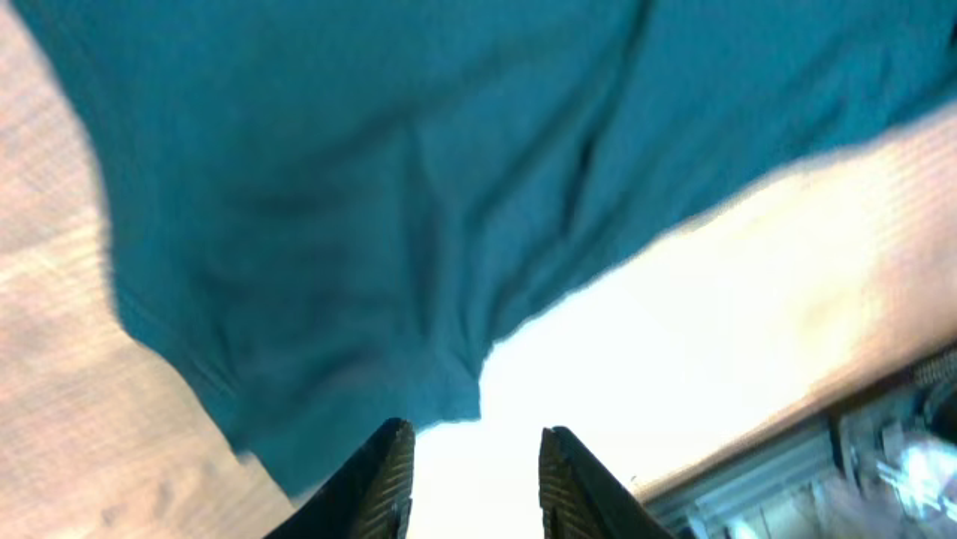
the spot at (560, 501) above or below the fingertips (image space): Below.
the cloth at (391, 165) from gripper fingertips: 8.1 inches.
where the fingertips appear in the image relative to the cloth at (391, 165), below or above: Below.
